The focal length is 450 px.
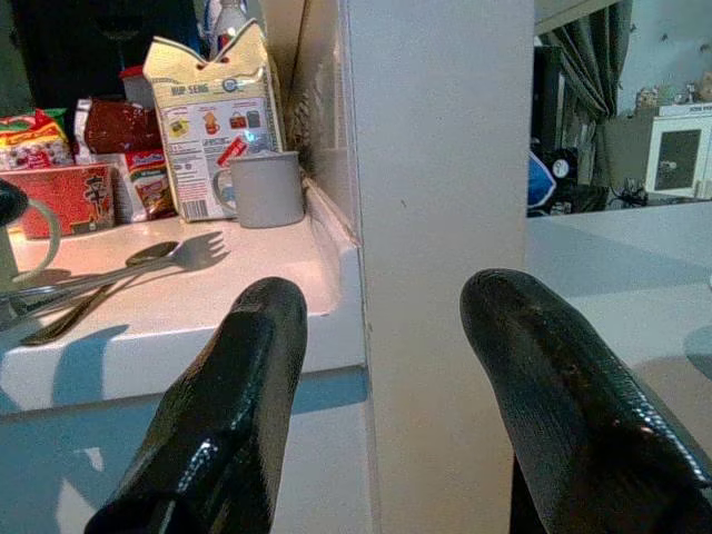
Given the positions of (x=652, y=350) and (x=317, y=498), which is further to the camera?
(x=652, y=350)

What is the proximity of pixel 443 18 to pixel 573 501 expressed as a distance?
21.0cm

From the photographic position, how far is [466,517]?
304mm

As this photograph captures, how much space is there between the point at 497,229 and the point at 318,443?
16.7 cm

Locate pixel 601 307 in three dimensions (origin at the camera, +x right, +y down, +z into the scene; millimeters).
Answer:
(241, 41, 429)

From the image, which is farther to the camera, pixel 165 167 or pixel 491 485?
pixel 165 167

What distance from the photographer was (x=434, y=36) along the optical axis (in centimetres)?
21.2

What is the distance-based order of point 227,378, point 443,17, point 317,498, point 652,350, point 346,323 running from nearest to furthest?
point 227,378 → point 443,17 → point 346,323 → point 317,498 → point 652,350

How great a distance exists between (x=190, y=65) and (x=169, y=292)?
368 millimetres

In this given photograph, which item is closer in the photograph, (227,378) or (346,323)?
(227,378)

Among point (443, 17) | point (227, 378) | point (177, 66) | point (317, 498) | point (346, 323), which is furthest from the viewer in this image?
point (177, 66)

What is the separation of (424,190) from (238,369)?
184 millimetres

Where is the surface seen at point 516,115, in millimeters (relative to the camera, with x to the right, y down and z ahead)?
(84, -76, 227)

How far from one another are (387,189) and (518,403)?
165 millimetres

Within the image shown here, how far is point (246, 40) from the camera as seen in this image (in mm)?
541

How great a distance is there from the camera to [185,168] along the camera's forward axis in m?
0.55

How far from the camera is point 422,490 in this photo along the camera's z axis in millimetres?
292

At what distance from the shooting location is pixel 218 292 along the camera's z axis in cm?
29.4

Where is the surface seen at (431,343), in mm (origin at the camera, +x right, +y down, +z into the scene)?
(46, 46, 260)

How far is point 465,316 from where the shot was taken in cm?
10.4

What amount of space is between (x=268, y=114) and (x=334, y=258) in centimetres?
33.8

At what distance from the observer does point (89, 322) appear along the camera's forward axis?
10.09 inches

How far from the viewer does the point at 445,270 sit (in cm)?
24.7
